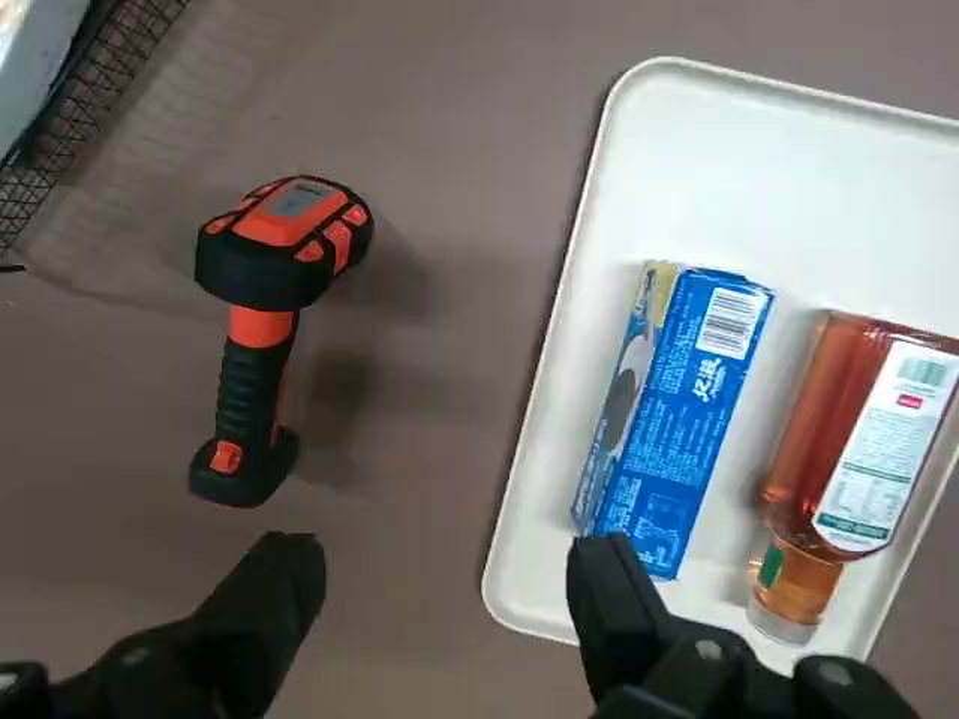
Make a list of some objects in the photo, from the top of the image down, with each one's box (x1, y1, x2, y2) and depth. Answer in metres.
1. black wire mesh basket: [0, 0, 190, 265]; 0.350 m
2. white tray: [482, 58, 959, 673]; 0.338 m
3. orange black cordless tool: [189, 175, 373, 508]; 0.290 m
4. amber liquid bottle: [748, 313, 959, 644]; 0.305 m

